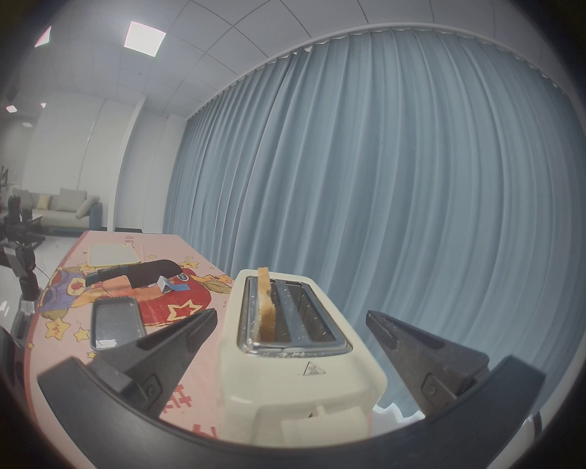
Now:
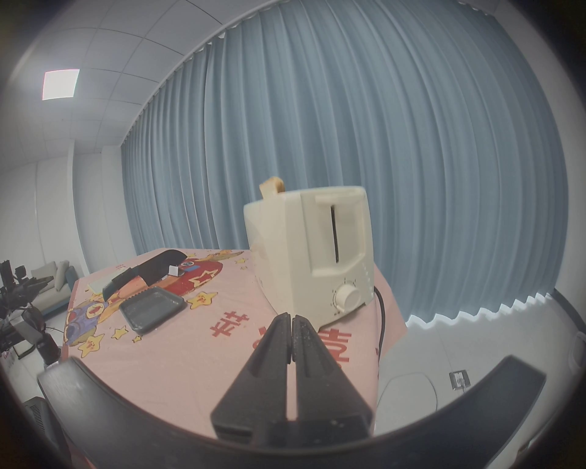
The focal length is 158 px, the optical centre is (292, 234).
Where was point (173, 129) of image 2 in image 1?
[235, 125]
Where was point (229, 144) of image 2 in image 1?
[280, 160]
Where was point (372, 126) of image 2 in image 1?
[435, 194]
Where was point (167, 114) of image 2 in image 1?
[235, 109]
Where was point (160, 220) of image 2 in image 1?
[194, 202]
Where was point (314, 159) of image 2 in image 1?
[360, 209]
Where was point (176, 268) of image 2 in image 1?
[164, 282]
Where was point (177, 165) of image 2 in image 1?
[227, 160]
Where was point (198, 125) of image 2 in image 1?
[258, 129]
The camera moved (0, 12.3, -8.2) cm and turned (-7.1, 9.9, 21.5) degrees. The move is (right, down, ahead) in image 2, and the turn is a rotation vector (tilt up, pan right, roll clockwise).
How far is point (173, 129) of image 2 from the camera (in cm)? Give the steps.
In image 1: (235, 125)
Lens distortion: too large to triangulate
Estimated depth ≈ 128.0 cm
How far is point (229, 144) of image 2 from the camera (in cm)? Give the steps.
In image 1: (280, 160)
Lens distortion: too large to triangulate
Estimated depth ≈ 105.9 cm
